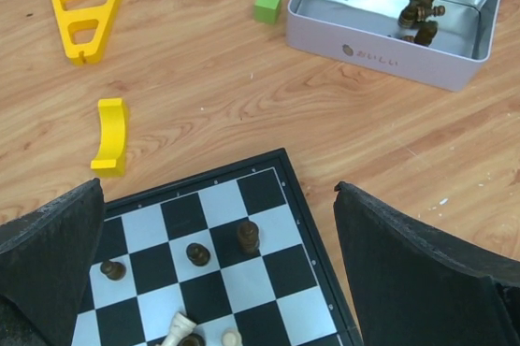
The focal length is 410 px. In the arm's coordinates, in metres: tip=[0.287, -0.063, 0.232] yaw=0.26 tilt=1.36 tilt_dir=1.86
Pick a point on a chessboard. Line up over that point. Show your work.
Chessboard: at (266, 293)
Going straight down, the gripper lands at: (250, 275)
Gap right in the picture ~ 0.012 m
Gap up in the picture ~ -0.014 m
Picture right, in the arm's axes = (cos(yaw), sin(yaw)) = (cos(0.26), sin(0.26)) = (0.966, 0.257)
Picture up, in the arm's axes = (-sin(yaw), cos(yaw)) = (-0.257, 0.966)
Move = gap right * picture right + gap up * picture up = 0.012 * (0.966, 0.257) + (-0.014) * (-0.257, 0.966) = (0.015, -0.010) m
New position = tip + move = (0.287, -0.063) + (0.015, -0.010) = (0.302, -0.073) m
Distance to move = sqrt(0.015**2 + (-0.010)**2) = 0.018 m
Already lined up (within 0.02 m)? 0.018 < 0.02, so yes
